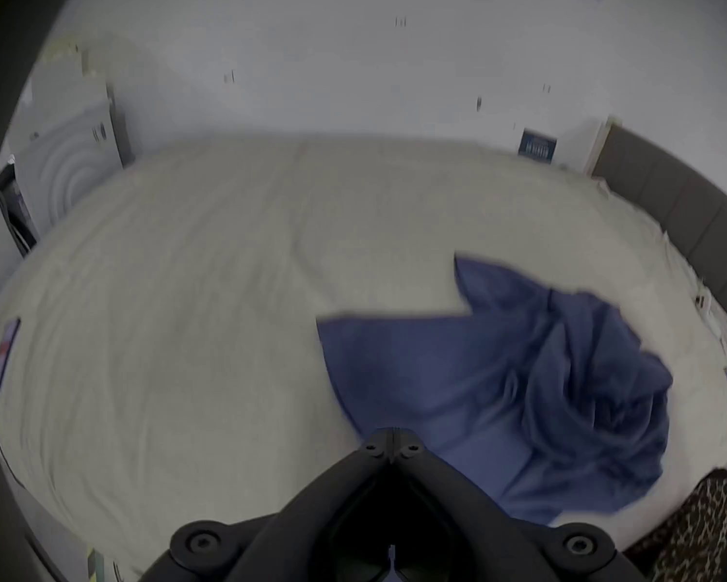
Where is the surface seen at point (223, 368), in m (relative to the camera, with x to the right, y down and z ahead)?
(-0.137, 0.072, 0.240)

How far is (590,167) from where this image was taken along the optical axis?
2.838 ft

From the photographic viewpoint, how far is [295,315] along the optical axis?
0.29m

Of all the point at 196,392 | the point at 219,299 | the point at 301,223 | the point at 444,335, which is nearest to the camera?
the point at 196,392

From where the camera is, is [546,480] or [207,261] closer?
[546,480]

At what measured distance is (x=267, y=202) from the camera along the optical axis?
1.498 feet

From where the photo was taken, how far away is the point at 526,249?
40.1 cm

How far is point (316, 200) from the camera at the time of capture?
46.8 centimetres

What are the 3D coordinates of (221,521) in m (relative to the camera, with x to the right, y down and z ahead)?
(-0.116, 0.171, 0.143)

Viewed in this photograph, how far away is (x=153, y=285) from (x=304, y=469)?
31.4cm

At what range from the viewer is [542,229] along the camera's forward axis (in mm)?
454

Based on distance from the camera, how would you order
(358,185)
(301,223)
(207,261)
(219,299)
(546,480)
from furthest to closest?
(358,185) → (301,223) → (207,261) → (219,299) → (546,480)

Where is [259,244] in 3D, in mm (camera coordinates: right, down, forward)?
(-147, -67, 372)

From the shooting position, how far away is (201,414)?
0.20 meters

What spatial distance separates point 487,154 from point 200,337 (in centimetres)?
98.0

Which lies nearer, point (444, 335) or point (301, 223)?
point (444, 335)

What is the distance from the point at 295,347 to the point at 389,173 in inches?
18.14

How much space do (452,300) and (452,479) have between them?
0.26m

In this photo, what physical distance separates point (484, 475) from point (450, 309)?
7.22 inches

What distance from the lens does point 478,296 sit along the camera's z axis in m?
0.31

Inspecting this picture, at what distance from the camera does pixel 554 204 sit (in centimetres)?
54.6

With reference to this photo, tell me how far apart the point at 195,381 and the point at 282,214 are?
0.961ft

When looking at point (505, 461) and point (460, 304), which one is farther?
point (460, 304)
